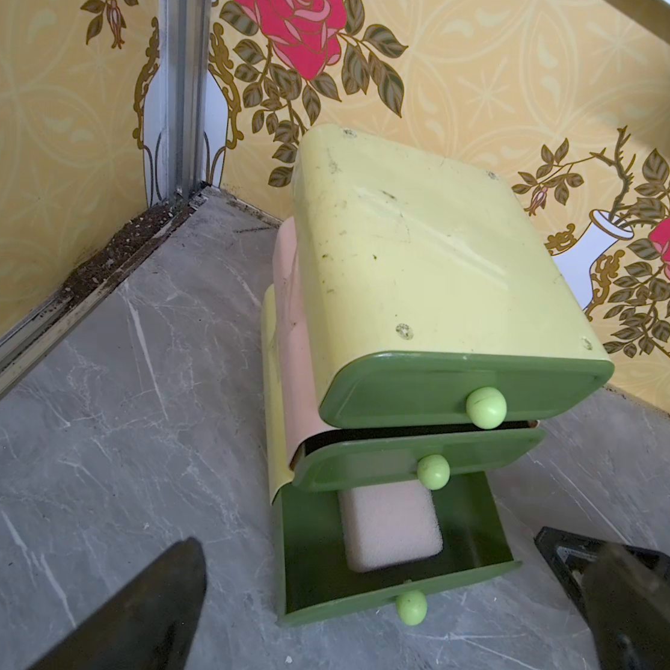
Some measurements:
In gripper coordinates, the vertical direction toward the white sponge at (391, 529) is down.
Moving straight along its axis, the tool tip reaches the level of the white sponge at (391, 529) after 150 mm.
